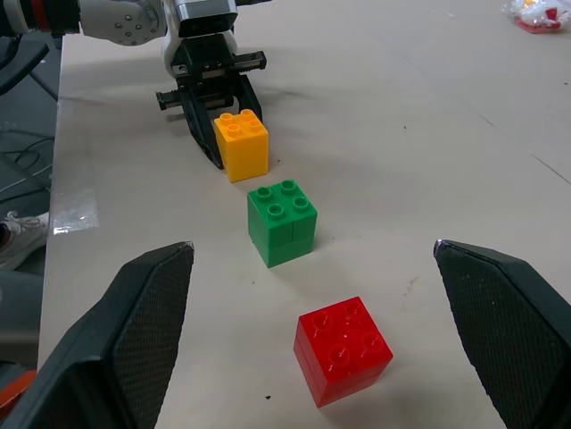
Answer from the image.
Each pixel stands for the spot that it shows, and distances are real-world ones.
Work out how far pixel 28,22 is from pixel 280,339. Tell me briefly.
Answer:
11.9 inches
From this vantage point, how far off is pixel 280,339? Tell me briefly.
Answer:
Looks like 7.1 inches.
Taking pixel 136,402 as the reference, how far behind it is pixel 180,317 in depth? Tell me briefly.
Answer:
Around 1.1 inches, I think.
Calculate the distance from pixel 180,317 to pixel 136,402. Tell me briefly.
Answer:
That's roughly 1.1 inches.
How far is pixel 28,22 from where the picture was taken? Tell me briefly.
Answer:
That's 10.7 inches.
Given pixel 327,235 and pixel 43,326, return the one farther from the camera. Tell me briefly.
Answer:
Pixel 327,235, by depth.
